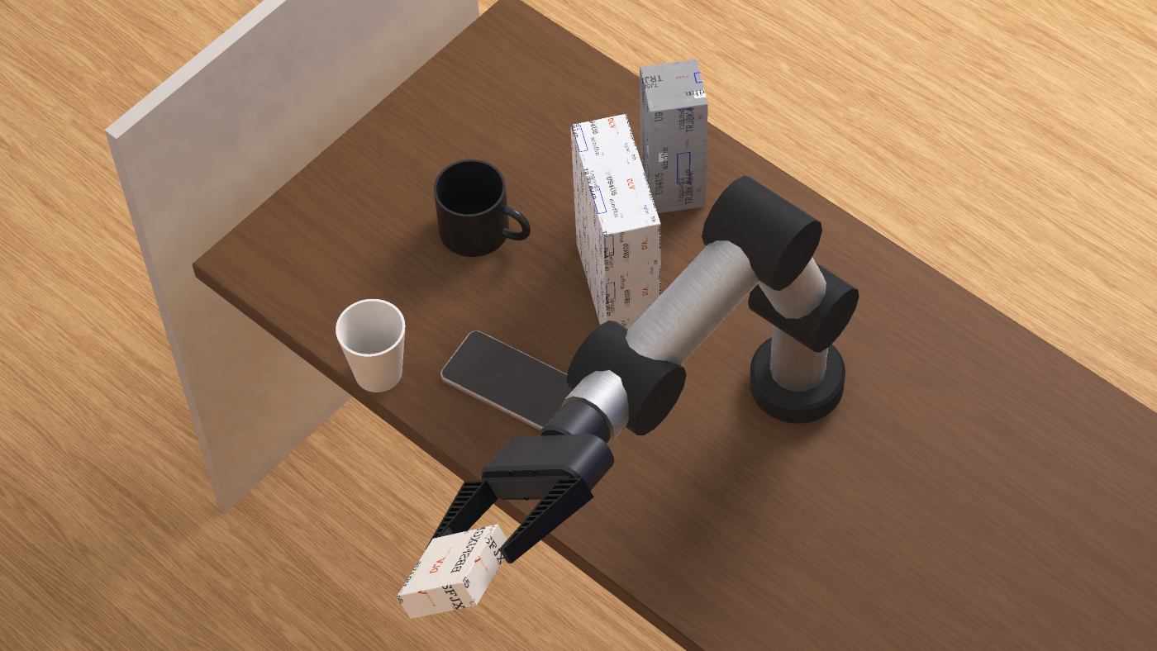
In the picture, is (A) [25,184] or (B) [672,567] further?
(A) [25,184]

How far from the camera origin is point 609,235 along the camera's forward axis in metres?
2.618

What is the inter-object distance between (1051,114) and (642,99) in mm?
1203

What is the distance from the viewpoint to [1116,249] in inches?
144.15

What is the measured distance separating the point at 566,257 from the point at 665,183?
0.145 m

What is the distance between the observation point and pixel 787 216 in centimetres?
238.4

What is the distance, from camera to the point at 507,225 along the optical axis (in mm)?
2889

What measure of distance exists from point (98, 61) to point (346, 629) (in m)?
1.118

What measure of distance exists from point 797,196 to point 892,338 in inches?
8.99

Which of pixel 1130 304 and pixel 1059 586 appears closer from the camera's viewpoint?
pixel 1059 586

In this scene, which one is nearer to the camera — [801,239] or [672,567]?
[801,239]

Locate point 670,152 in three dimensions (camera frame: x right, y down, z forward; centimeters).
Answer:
(10.6, -19.9, 281.7)

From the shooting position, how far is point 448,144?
9.776 feet

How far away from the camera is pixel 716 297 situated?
2.398 m

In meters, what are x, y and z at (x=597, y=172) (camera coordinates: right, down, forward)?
(0.021, -0.167, 2.664)

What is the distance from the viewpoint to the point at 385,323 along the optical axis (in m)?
2.765

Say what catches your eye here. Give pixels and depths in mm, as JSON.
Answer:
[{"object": "box", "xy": [453, 572], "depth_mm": 2231}]

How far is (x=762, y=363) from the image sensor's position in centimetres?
274.6
